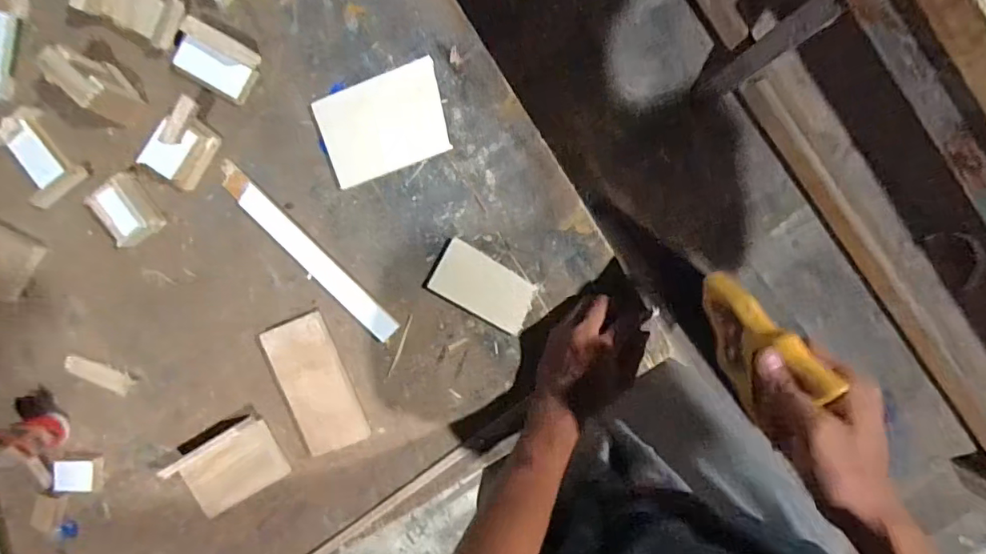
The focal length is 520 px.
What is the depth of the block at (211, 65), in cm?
56.0
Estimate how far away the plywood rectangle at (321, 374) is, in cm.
59.5
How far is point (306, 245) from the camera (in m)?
0.585
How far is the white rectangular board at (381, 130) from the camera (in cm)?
56.9
